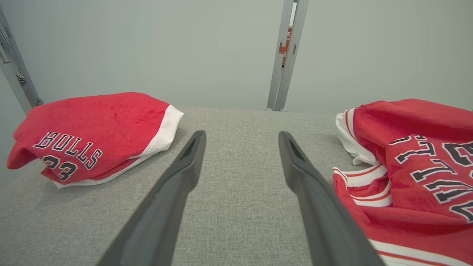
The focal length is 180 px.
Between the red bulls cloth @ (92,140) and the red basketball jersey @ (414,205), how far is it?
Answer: about 38.2cm
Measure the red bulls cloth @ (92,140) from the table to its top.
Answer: about 8.4cm
